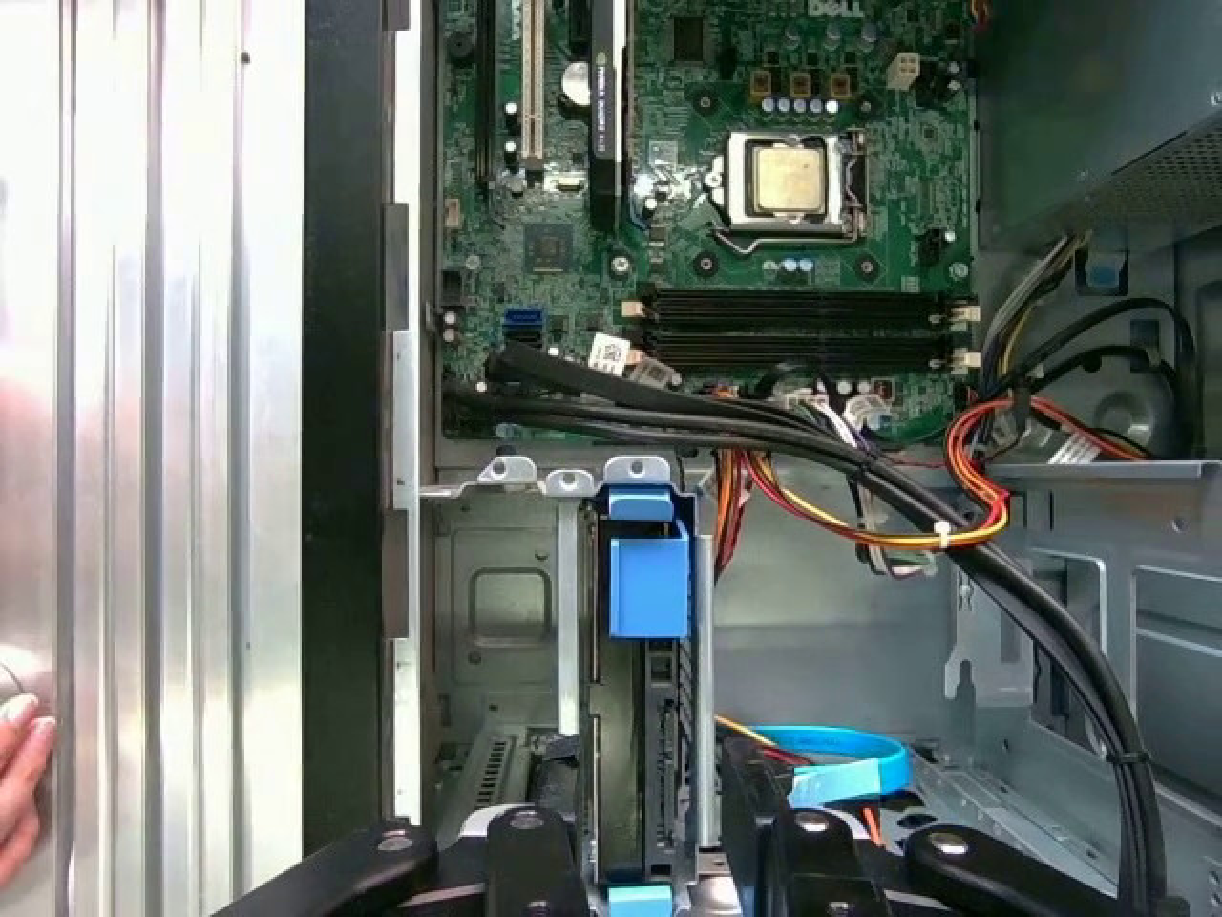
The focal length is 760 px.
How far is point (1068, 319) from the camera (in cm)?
35.7
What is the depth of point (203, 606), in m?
0.347
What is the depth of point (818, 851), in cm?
9.5
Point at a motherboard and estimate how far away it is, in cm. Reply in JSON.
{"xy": [701, 191], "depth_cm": 34.3}
